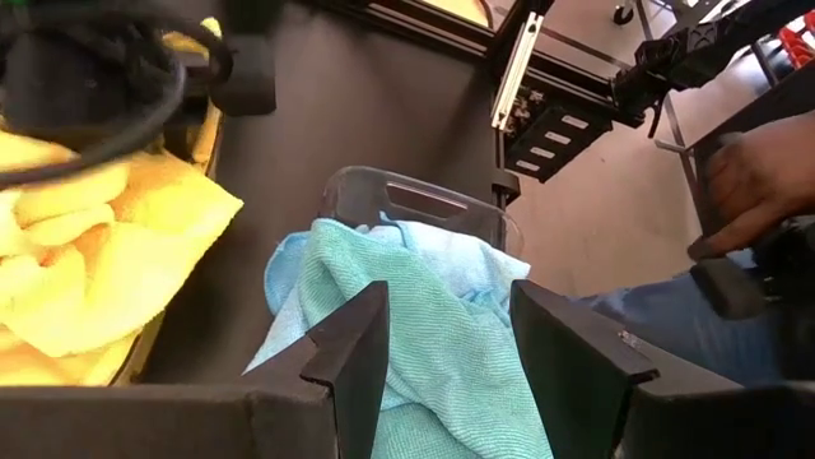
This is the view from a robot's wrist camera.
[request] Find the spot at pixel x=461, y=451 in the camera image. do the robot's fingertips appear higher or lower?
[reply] Higher.
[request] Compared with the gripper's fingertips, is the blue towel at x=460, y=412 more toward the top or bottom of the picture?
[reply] Bottom.
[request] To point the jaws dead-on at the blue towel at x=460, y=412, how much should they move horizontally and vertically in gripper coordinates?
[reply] 0.016 m to the right / 0.110 m down.
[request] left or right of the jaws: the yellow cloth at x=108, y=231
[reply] Left.
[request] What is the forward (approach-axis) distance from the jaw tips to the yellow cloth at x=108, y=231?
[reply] ~0.097 m.
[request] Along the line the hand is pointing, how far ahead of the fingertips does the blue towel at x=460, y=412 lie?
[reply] ~0.078 m.
